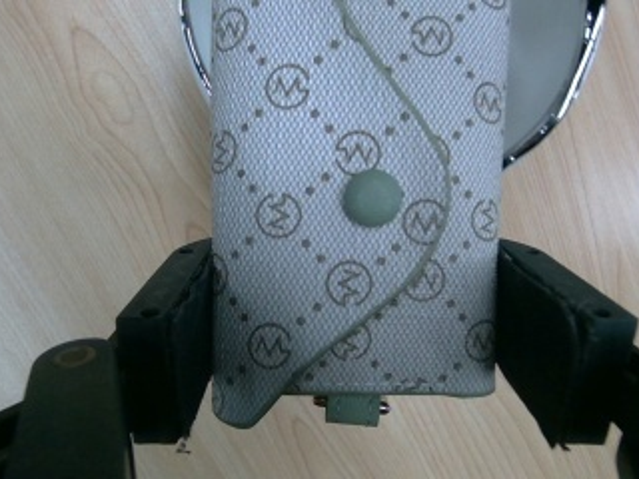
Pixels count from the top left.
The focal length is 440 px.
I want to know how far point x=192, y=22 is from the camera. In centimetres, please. around 13.4 centimetres
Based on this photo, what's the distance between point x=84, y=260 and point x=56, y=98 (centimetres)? around 7.2 centimetres
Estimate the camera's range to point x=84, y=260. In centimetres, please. around 19.8 centimetres
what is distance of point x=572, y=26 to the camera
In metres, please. around 0.129 metres
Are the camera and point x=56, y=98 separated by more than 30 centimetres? no
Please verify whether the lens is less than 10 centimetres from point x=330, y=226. yes
